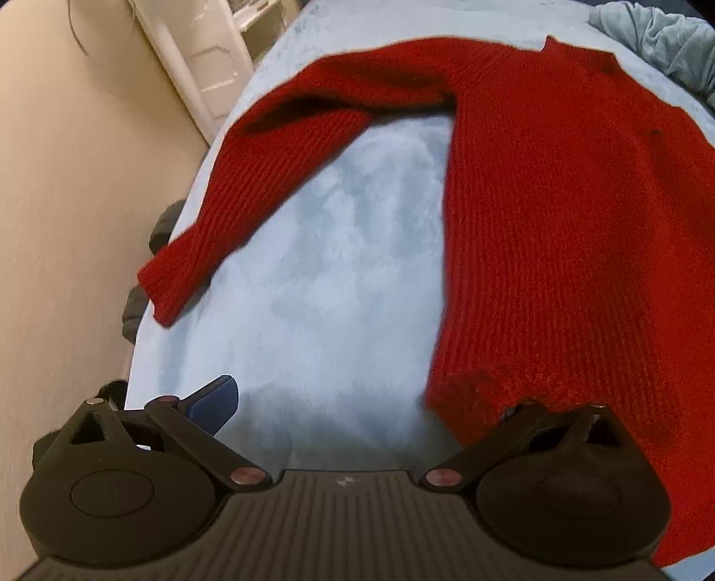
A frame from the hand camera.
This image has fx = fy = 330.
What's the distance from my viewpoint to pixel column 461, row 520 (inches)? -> 1.8 inches
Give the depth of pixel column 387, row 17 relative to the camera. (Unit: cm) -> 49.6 centimeters
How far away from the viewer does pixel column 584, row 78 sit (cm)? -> 26.3 centimeters
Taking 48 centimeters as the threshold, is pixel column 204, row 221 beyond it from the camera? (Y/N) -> N
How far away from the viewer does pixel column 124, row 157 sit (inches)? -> 24.4 inches
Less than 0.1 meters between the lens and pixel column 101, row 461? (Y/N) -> Y
